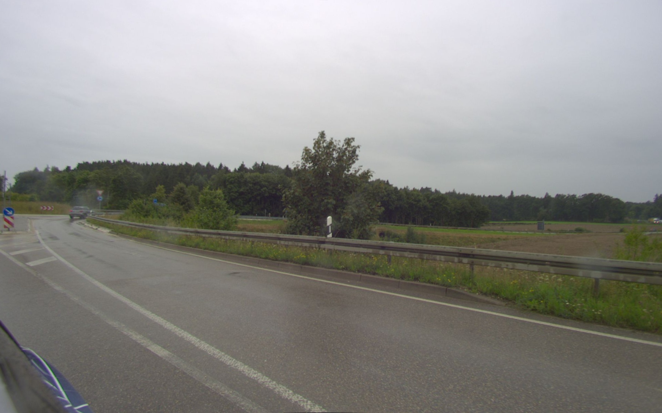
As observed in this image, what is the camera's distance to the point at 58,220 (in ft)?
171

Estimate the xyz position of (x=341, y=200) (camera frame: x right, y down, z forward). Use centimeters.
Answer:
(70, -22, 1585)

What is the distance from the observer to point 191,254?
43.2 ft

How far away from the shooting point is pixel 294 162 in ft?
50.5

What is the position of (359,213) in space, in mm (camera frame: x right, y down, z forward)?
(1418, 320, 14618)

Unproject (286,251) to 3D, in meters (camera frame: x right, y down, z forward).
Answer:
(-1.21, 1.39, 10.66)

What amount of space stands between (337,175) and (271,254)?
6427 mm

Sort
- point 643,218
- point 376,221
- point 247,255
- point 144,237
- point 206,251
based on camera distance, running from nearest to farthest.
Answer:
point 643,218 < point 247,255 < point 206,251 < point 376,221 < point 144,237

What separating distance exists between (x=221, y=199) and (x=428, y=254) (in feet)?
73.9

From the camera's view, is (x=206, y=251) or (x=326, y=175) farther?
(x=326, y=175)

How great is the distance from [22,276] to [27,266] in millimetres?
1785

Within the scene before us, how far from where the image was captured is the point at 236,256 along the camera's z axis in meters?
11.5

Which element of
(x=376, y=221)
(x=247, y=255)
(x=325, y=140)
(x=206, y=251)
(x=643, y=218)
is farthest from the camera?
(x=325, y=140)

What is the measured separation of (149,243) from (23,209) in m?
48.3

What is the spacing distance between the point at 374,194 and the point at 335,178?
2215 mm

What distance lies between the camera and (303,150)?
1503 cm

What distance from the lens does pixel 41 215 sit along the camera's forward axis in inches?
1996

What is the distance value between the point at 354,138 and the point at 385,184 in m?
2.50

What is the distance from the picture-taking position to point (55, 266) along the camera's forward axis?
9.44 meters

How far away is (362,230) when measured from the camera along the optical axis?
1437 cm

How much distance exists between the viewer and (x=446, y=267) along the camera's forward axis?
13.7 m

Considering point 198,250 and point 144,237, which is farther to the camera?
point 144,237
